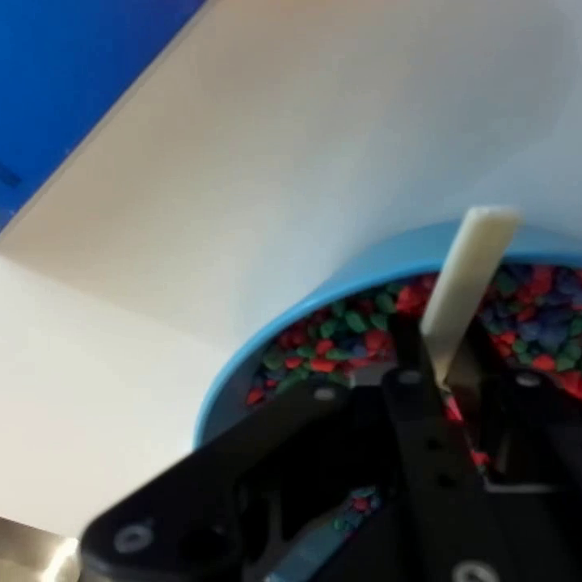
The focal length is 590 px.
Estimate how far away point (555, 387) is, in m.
0.126
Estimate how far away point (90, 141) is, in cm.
19.0
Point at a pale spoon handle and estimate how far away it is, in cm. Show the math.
Position in the image: (469, 270)
Endpoints: (436, 281), (481, 301)
Size in pixels = sqrt((481 - 436)^2 + (301 - 281)^2) = 49 px
Real size: about 1.2 cm
Distance from the camera = focal length * real size / size in pixels = 590 * 1.2 / 49 = 14.4 cm
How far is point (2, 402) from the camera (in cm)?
27.4
